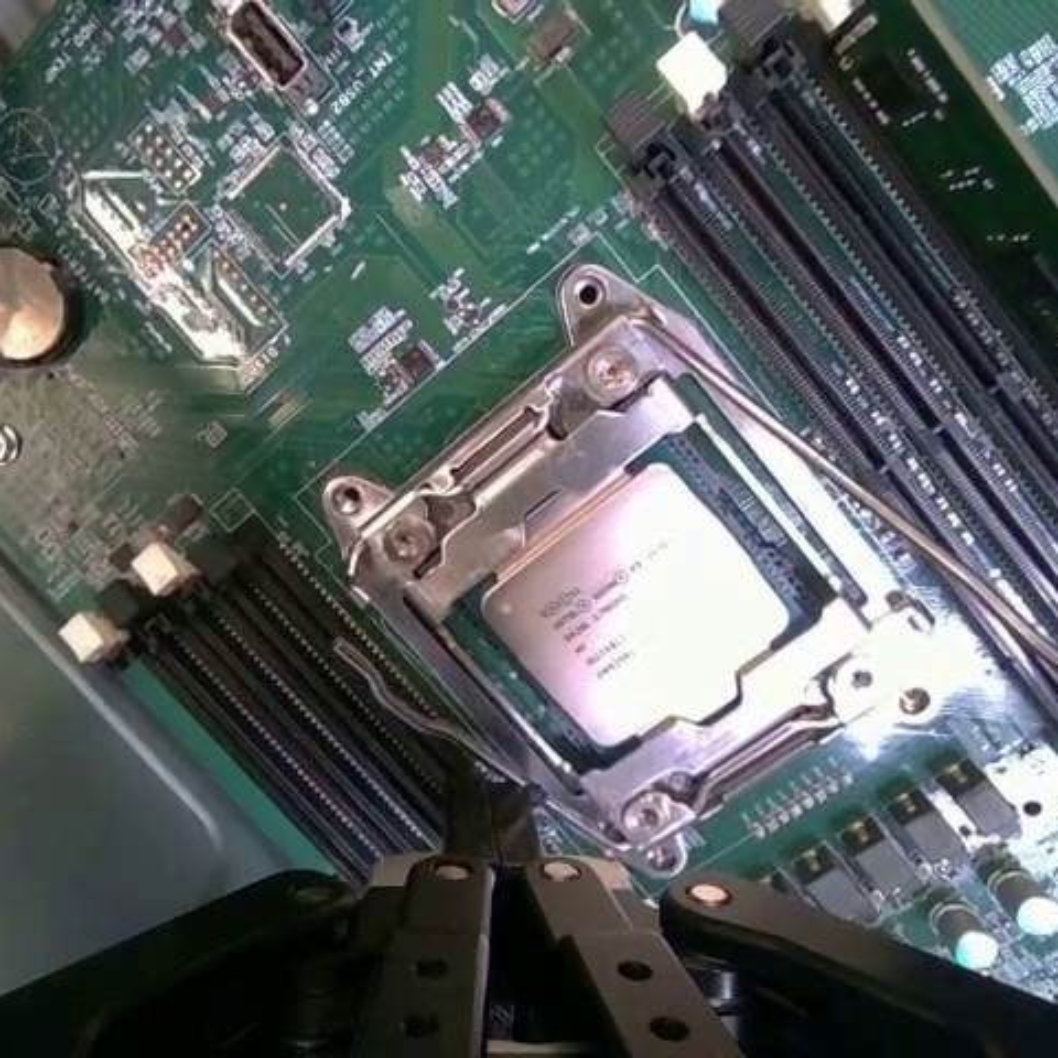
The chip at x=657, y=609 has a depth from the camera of 15.3 cm.
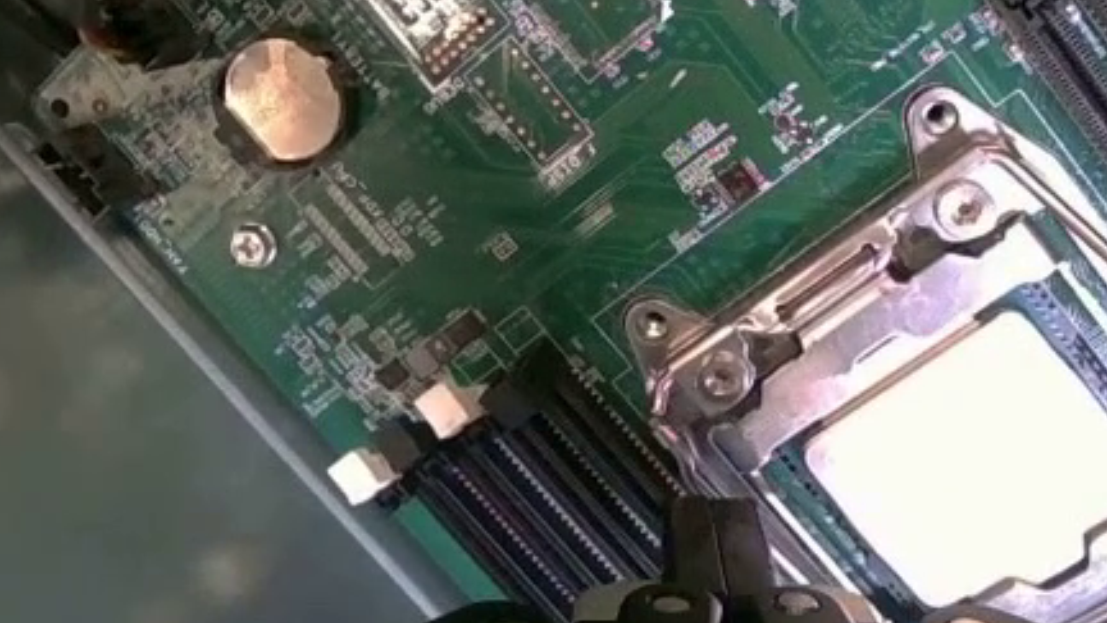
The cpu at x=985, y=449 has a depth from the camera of 15.9 cm.
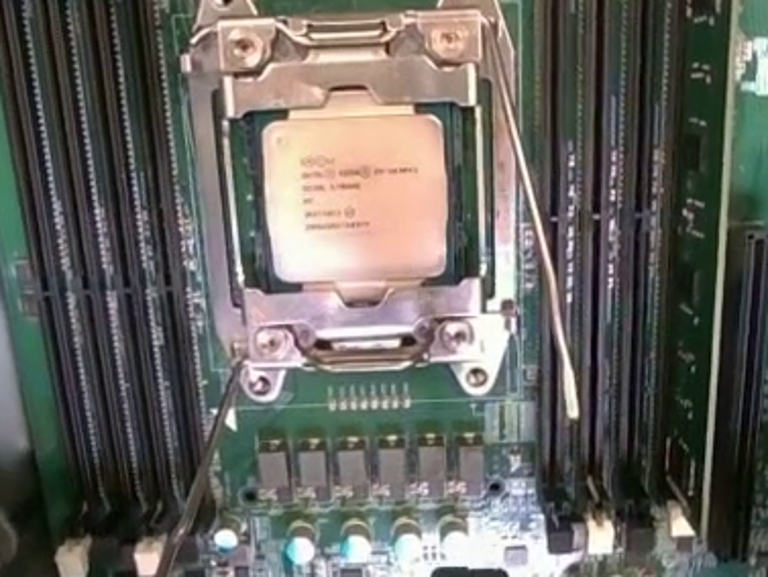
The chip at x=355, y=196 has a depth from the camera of 19.0 cm.
